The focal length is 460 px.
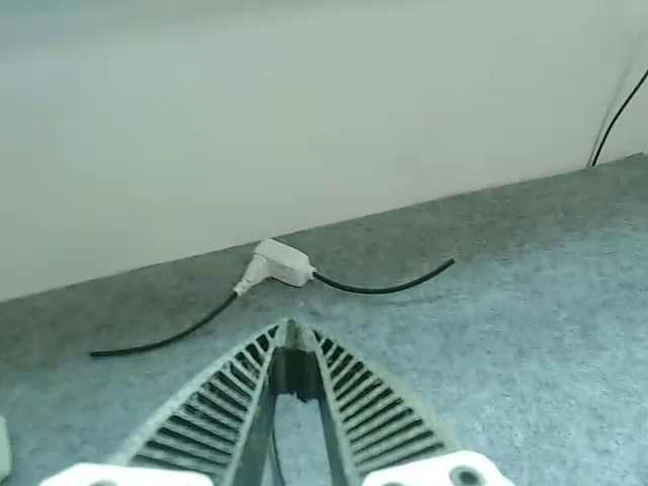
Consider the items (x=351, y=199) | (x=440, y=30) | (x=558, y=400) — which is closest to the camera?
(x=558, y=400)

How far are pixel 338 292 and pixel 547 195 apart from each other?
0.244m

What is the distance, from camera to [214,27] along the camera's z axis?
32.8cm

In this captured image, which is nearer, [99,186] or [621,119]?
[99,186]

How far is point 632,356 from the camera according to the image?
0.322m

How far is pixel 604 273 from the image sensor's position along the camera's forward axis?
382mm

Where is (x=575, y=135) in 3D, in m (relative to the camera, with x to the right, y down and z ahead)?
(0.247, -0.112, 0.476)

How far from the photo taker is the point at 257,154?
398mm

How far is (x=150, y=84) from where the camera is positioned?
0.341 m

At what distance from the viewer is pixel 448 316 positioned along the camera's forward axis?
36.3 cm

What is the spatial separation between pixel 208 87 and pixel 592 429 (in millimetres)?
358

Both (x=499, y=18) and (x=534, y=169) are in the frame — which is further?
(x=534, y=169)

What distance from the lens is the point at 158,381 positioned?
0.342 m

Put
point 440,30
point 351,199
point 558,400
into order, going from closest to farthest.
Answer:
point 558,400, point 440,30, point 351,199

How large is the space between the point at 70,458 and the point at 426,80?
1.290 feet

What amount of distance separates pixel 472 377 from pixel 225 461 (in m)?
0.273

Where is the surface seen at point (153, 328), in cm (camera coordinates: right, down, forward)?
(-15.2, 7.0, 37.9)

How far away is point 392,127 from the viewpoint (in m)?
0.416

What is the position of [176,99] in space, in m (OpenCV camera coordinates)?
(-0.123, -0.111, 0.353)

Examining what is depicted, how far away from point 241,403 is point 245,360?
0.015m

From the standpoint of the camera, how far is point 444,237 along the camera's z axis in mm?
434

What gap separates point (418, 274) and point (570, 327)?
12.3 cm

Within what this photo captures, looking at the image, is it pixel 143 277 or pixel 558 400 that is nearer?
pixel 558 400
